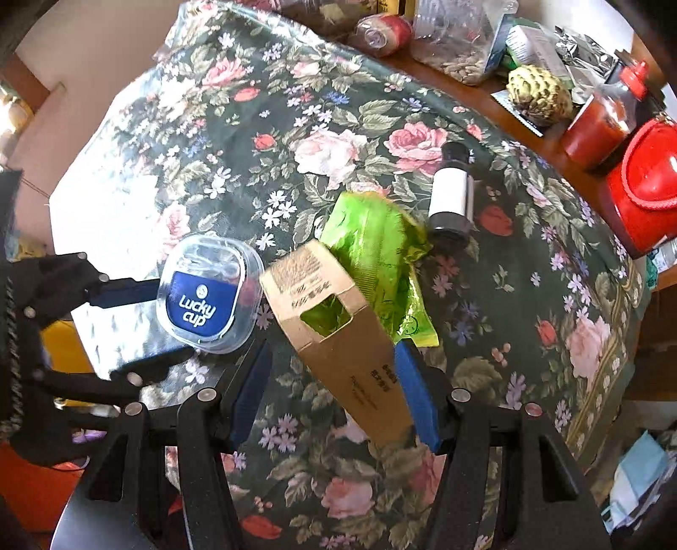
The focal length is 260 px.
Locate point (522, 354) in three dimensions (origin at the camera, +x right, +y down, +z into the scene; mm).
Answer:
(125, 49, 131)

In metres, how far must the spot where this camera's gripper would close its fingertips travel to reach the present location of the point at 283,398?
0.044

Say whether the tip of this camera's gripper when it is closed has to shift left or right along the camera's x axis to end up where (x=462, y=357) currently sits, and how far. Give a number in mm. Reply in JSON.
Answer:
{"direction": "right", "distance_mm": 77}

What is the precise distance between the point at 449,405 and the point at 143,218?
0.253 metres

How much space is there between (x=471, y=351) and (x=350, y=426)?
0.084 meters

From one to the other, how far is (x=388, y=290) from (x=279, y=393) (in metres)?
0.086

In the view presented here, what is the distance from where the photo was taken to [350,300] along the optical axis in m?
0.113

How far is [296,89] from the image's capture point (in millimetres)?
205

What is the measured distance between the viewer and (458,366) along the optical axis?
0.135 meters

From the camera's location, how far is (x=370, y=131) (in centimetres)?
18.2

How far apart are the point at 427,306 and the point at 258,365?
0.100 meters

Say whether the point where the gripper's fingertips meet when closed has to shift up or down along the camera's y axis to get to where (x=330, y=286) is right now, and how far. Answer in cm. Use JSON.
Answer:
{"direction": "up", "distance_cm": 3.4}

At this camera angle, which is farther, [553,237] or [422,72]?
[422,72]

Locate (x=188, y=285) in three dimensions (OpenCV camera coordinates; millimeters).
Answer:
(-90, 3, 148)

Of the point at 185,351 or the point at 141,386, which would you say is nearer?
the point at 141,386

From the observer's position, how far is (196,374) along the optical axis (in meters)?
0.147

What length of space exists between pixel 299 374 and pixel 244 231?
99mm

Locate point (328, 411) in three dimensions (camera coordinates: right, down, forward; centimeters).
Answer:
(-0.1, 7.5, 13.5)

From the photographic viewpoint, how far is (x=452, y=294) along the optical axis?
14.6cm

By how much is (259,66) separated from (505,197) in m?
0.295

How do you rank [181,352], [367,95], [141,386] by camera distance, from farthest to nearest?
[367,95], [181,352], [141,386]

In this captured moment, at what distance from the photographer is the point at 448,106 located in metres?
0.157

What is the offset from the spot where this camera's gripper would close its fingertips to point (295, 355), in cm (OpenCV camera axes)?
(-2.1, 0.7, 1.6)

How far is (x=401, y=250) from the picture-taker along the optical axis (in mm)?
129

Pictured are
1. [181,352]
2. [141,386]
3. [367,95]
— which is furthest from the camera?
[367,95]

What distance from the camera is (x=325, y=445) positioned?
0.130 m
